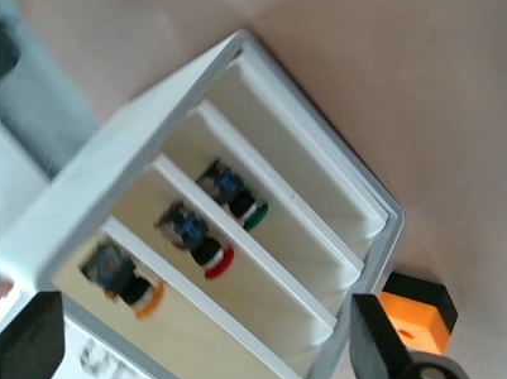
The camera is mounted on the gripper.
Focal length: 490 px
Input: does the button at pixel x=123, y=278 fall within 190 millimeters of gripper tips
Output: no
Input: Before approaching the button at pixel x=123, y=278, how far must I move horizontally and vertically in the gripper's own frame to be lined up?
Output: left: 93 millimeters, down: 90 millimeters
